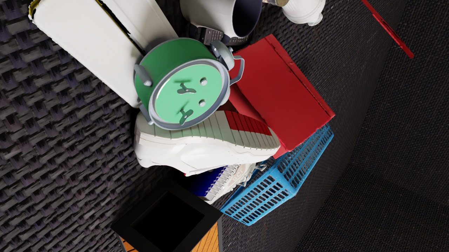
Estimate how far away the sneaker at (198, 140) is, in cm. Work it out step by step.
Edge pixels: (134, 145), (280, 141)
Real size parallel to the image plane ≈ 24.3 cm
Size in the image = sqrt((280 - 134)^2 + (145 - 141)^2) = 146 px
Focal length ≈ 320 px
Distance = focal length * real size / size in the image = 320 * 24.3 / 146 = 53.3 cm
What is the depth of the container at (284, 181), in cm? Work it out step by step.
Edge pixels: (220, 211), (334, 135)
Real size parallel to the image plane ≈ 37.8 cm
Size in the image = sqrt((334 - 220)^2 + (211 - 135)^2) = 137 px
Distance = focal length * real size / size in the image = 320 * 37.8 / 137 = 88.3 cm
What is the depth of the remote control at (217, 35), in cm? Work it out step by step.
Edge pixels: (200, 34), (245, 42)
Real size parallel to the image plane ≈ 8.6 cm
Size in the image = sqrt((245 - 200)^2 + (42 - 34)^2) = 46 px
Distance = focal length * real size / size in the image = 320 * 8.6 / 46 = 59.8 cm
